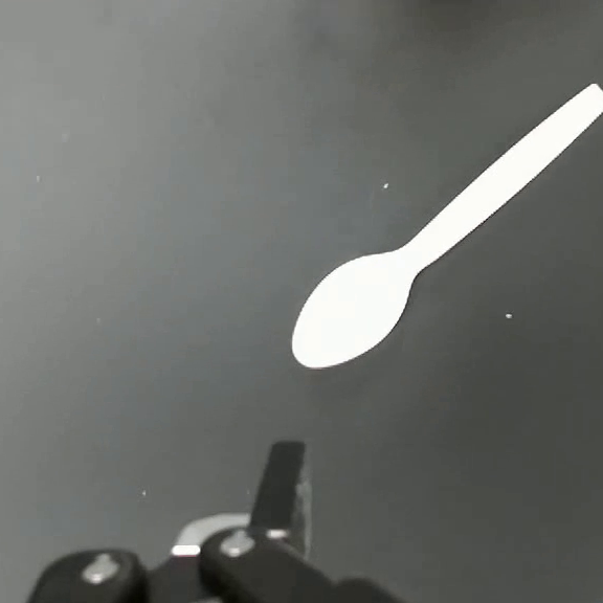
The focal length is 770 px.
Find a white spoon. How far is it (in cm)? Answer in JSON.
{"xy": [359, 296], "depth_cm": 30.0}
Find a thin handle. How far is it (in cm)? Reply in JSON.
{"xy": [536, 150], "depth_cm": 28.4}
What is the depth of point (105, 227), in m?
0.289
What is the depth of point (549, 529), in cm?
33.7
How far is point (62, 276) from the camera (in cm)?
29.4
